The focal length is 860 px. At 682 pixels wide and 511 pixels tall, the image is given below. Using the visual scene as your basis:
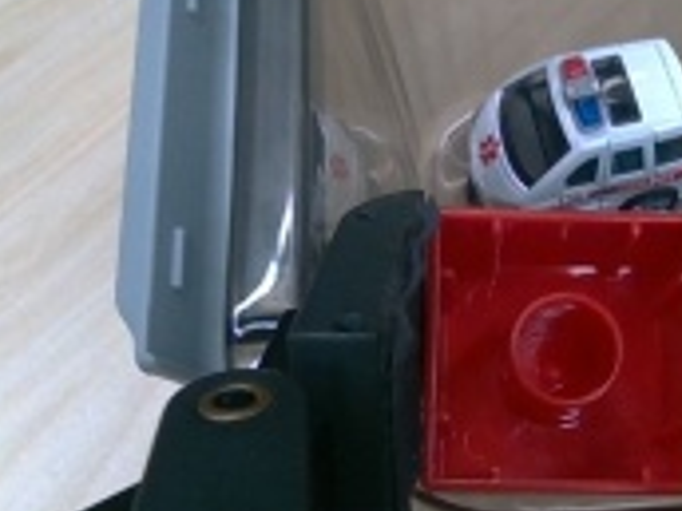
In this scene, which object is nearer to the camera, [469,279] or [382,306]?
[382,306]

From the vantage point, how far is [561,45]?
26.8cm

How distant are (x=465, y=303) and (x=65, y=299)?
0.182 m

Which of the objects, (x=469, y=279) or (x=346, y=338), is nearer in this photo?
(x=346, y=338)

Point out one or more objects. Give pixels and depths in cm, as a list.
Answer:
- red brick [568,350]: 9.9 cm
- toy car [592,132]: 20.8 cm

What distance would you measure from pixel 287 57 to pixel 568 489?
7.4 cm

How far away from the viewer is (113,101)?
0.946 feet

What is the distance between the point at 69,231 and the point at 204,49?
0.425ft

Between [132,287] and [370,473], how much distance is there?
67 millimetres

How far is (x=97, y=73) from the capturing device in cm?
29.4

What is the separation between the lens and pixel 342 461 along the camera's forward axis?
8.0cm

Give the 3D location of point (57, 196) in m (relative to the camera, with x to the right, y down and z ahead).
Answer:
(-0.084, -0.018, 0.278)

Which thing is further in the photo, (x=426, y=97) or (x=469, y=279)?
(x=426, y=97)

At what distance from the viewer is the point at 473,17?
27.7cm

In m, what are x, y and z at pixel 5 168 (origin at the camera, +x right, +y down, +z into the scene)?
(-0.101, -0.027, 0.285)

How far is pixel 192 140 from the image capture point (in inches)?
5.86

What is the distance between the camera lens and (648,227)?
0.104 metres

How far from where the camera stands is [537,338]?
0.099 m
